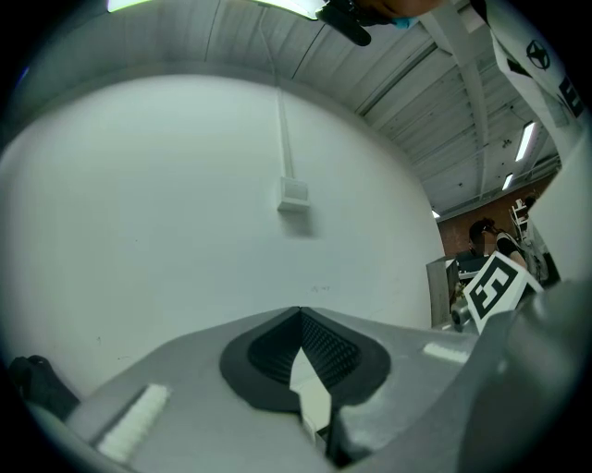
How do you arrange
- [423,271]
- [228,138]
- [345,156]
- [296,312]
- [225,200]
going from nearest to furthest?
[296,312]
[225,200]
[228,138]
[345,156]
[423,271]

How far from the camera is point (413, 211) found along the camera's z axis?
911 mm

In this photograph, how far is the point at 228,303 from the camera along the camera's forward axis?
257 millimetres

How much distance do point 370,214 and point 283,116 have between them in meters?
0.580

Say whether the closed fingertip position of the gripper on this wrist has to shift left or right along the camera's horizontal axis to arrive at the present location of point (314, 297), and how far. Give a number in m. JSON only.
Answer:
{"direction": "right", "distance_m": 0.035}

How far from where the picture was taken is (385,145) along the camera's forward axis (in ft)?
3.616

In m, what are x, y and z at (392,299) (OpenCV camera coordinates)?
(0.396, 0.260, 0.497)

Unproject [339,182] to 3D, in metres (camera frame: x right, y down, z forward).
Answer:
(0.162, -0.224, 0.526)

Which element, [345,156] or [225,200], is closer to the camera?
[225,200]

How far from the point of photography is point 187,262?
0.240 meters

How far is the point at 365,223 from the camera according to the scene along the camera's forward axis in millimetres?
534

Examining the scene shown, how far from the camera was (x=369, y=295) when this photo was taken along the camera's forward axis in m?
0.439

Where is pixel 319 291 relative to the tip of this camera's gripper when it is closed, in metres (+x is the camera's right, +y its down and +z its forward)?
(0.048, 0.089, 0.248)

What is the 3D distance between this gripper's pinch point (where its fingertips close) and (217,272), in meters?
0.235

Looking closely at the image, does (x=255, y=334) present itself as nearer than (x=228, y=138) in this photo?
Yes

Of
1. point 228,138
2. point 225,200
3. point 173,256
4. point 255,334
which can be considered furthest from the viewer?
point 228,138

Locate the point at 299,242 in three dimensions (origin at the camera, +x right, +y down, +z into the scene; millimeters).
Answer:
(2, 11, 371)

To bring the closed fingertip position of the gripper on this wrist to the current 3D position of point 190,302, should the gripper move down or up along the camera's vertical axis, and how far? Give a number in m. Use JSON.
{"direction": "down", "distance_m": 0.075}

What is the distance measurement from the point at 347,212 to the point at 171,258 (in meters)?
0.532

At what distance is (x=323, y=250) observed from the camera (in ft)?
1.311

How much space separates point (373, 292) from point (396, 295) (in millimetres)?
183

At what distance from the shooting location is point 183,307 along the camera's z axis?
0.214m

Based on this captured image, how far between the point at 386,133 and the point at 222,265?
2109 millimetres

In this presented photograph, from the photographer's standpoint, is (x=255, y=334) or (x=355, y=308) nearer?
(x=255, y=334)

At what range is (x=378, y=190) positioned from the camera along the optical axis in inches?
26.67

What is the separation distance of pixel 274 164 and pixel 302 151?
5.99 inches

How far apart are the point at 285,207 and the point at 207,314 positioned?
305 mm
